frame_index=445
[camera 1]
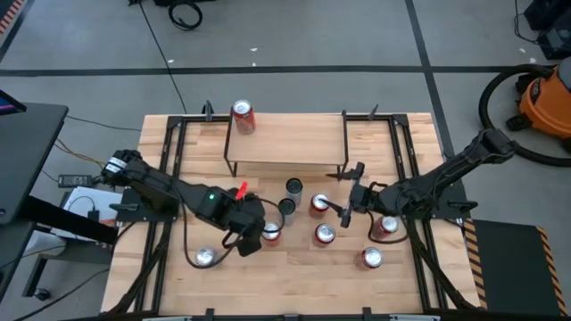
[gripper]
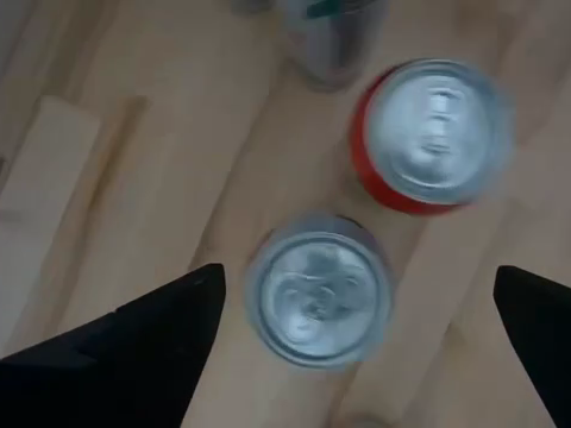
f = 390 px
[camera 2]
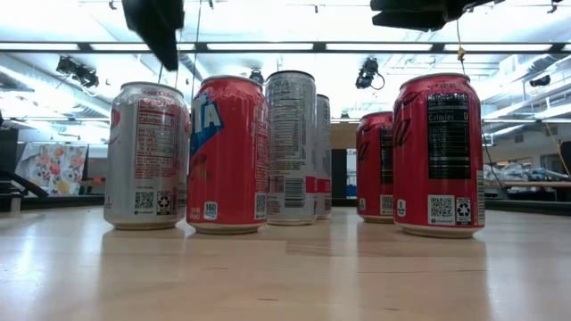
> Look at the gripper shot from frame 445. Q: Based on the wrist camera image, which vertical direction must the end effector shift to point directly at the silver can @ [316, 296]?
down
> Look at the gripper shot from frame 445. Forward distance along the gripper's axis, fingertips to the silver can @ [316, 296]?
3.3 cm
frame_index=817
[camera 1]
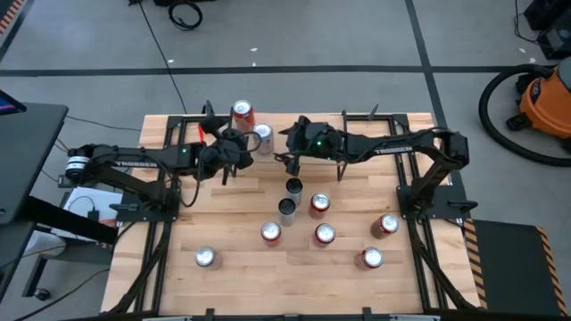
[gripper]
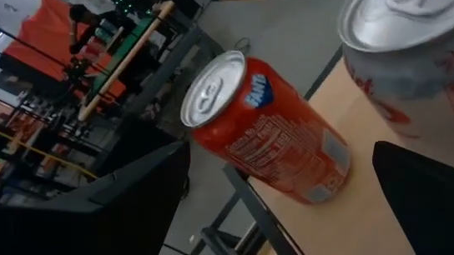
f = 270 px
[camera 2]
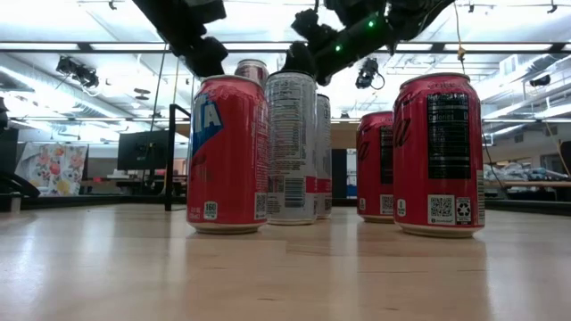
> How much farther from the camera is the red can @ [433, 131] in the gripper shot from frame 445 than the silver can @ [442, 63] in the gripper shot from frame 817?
5.7 cm
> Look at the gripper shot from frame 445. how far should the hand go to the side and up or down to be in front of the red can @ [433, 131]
3.0 cm to the right and 3.6 cm up
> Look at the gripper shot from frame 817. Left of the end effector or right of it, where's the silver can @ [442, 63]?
right
